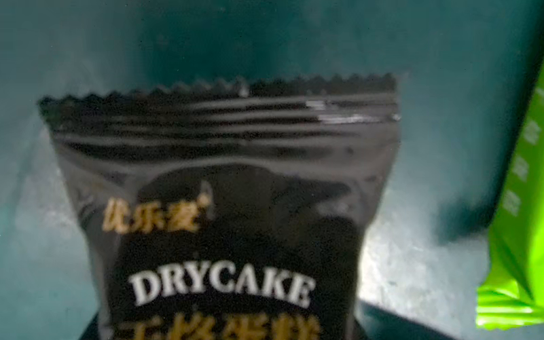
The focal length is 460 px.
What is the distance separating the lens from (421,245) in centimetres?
11.5

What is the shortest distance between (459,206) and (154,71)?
0.242ft

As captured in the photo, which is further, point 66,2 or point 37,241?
point 37,241

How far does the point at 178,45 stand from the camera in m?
0.09

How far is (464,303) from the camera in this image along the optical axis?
4.88 inches

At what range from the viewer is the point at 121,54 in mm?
86

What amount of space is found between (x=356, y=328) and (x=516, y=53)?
6.0cm

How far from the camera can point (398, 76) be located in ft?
0.31

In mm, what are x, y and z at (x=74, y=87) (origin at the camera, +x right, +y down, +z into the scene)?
(-40, -16, 88)

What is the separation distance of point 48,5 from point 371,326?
0.10 metres

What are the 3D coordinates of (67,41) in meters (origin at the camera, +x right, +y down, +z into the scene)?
(-0.040, -0.024, 0.084)

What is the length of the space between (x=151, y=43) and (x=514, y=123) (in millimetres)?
78

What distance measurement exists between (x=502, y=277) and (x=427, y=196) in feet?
0.07

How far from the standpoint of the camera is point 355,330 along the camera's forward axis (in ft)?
0.29

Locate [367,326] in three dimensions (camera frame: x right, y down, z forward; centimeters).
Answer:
(2.3, 3.5, 12.4)

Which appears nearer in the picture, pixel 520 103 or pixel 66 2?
pixel 66 2

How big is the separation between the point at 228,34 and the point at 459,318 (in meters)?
0.09

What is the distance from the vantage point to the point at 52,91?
0.09m

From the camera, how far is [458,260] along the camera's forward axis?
11.8 cm

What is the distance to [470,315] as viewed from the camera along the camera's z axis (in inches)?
4.96
